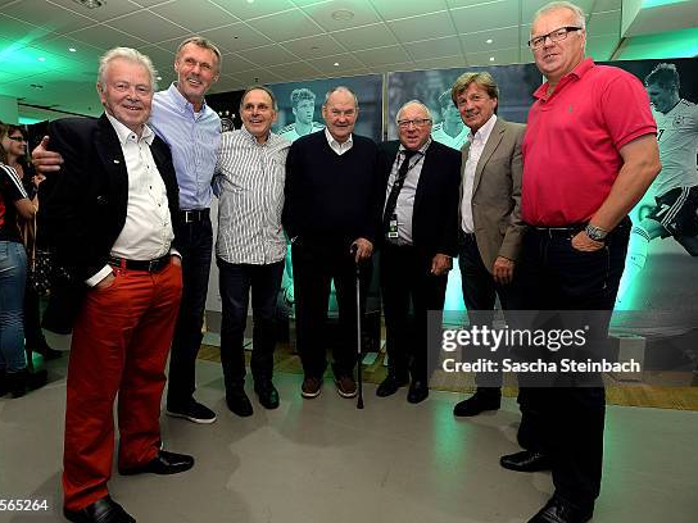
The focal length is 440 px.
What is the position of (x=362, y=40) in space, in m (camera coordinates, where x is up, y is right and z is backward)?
(3.58, 0.22, -7.03)

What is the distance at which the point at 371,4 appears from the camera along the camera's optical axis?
18.7 feet

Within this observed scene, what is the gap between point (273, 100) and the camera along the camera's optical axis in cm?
246

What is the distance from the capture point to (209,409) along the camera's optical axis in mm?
2523

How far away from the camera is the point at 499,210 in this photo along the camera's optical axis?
2246 millimetres

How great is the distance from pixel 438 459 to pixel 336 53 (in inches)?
288

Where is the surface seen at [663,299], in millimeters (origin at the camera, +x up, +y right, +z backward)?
(-285, 2377, -3241)

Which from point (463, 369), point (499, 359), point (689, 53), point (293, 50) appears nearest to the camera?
point (499, 359)

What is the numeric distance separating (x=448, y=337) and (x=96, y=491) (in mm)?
2245

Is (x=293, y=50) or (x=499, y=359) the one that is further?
(x=293, y=50)

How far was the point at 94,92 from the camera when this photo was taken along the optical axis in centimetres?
1063

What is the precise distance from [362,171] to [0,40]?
780cm

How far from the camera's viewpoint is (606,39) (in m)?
6.83

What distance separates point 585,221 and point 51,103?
14204mm

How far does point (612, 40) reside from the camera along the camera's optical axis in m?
6.87

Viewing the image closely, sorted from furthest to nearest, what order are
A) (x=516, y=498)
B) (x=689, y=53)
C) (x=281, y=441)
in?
(x=689, y=53) > (x=281, y=441) > (x=516, y=498)

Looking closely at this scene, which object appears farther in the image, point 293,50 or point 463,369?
point 293,50

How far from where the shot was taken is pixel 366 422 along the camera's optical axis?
244 centimetres

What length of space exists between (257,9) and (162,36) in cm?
190

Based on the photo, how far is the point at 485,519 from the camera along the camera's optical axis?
168 cm

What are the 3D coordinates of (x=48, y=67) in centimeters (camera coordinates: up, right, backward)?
(375, -580, -850)

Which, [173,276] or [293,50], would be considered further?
[293,50]

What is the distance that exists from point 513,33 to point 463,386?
5.95 metres
